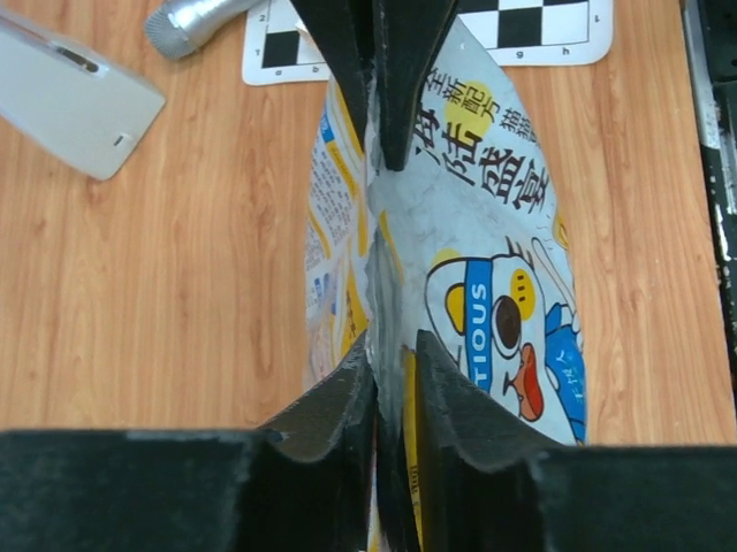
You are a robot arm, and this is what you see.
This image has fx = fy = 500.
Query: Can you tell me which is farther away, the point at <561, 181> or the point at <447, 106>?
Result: The point at <561, 181>
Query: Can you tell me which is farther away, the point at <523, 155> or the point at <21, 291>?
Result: The point at <21, 291>
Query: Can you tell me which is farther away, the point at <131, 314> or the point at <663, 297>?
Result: The point at <131, 314>
